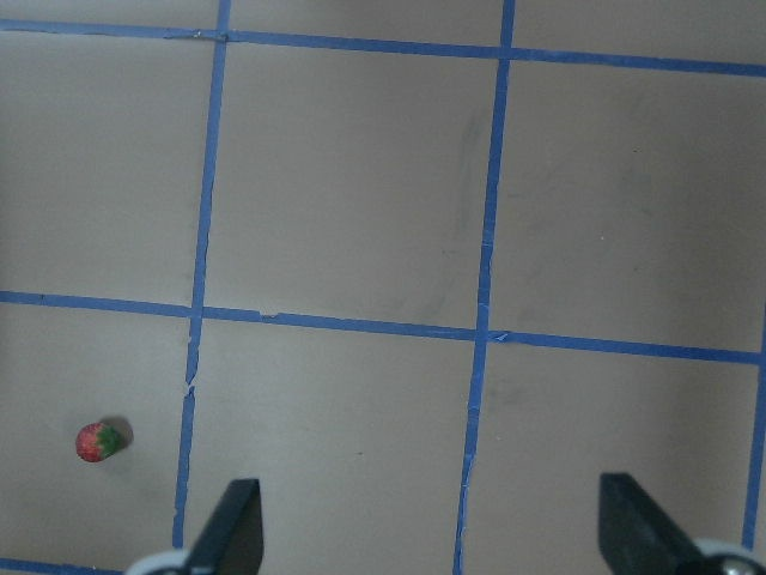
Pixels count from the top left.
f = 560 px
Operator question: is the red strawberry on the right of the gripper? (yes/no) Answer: No.
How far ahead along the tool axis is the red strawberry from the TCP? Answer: 285 millimetres.
